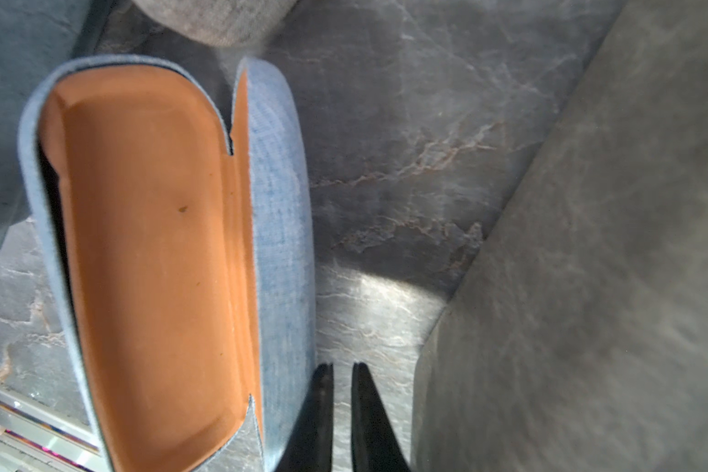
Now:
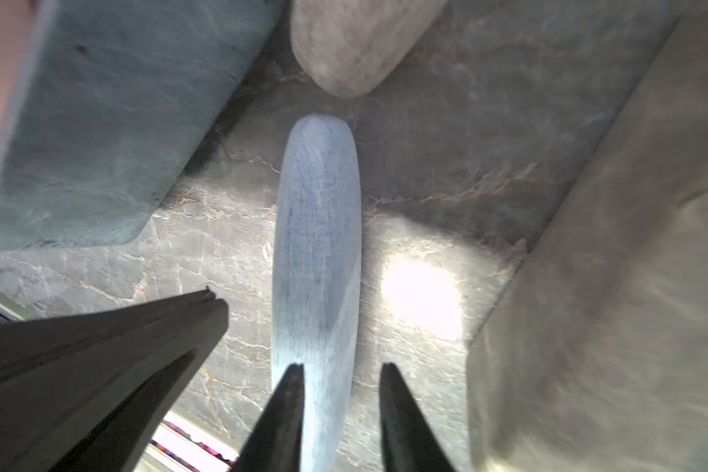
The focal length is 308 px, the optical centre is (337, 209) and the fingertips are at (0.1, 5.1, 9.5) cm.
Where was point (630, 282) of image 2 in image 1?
[629, 316]
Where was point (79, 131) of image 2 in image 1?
out of view
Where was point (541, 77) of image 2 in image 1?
[493, 5]
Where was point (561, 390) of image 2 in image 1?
[520, 467]
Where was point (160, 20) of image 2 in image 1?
out of view
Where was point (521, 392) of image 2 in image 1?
[469, 453]
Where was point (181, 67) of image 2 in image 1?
out of view
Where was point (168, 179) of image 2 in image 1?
[13, 177]
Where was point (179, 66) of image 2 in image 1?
out of view
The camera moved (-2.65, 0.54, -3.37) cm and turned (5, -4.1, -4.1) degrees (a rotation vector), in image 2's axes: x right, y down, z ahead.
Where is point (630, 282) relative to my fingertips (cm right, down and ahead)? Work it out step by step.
Match in image 1: (629, 316)
Lens distortion: small
Corrected for the turn = (629, 316) rotated by (-5, 4.1, 4.1) degrees = (677, 381)
Shift in y = 381 - 282 = 99 px
Pixels from centre = 381 - 209 = 172 px
Depth = (focal length * move down - pixels from centre * move ahead) / shift = (308 * 0.54 - 172 * (-3.37)) / 99 = (166.32 - (-579.64)) / 99 = 745.96 / 99 = 7.5 cm
Right of the camera = (x - centre x) * depth / focal length = (630 - 337) * 7.5 / 308 = 7.1 cm
Down from the camera = (y - centre y) * depth / focal length = (282 - 209) * 7.5 / 308 = 1.8 cm
Offset = (right, down, depth) - fingertips = (7.1, 1.8, 7.5) - (0.1, 5.1, 9.5) = (7.0, -3.3, -2.0) cm
If I closed now, would that point be between the fingertips? no
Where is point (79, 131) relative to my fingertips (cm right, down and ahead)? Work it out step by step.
Match in image 1: out of view, so can't triangulate
Depth by eye ≈ 11.8 cm
Right of the camera ≈ -9.9 cm
Down from the camera ≈ -2.8 cm
Offset = (right, down, depth) - fingertips = (-9.9, -2.8, 11.8) - (0.1, 5.1, 9.5) = (-10.0, -7.9, 2.3) cm
If I closed now, would that point be between the fingertips? no
